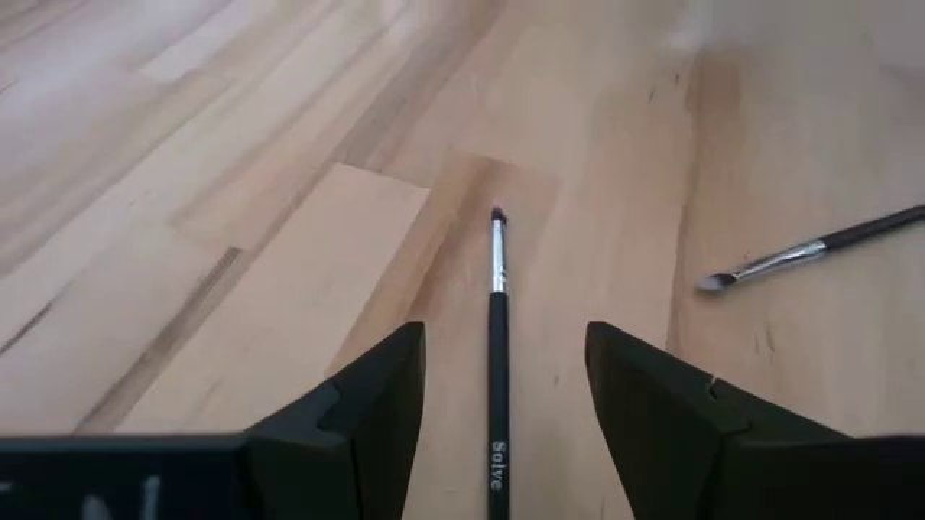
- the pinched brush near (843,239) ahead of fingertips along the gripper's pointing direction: 70 millimeters
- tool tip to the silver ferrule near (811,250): 134 millimeters
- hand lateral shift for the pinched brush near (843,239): right by 131 millimeters
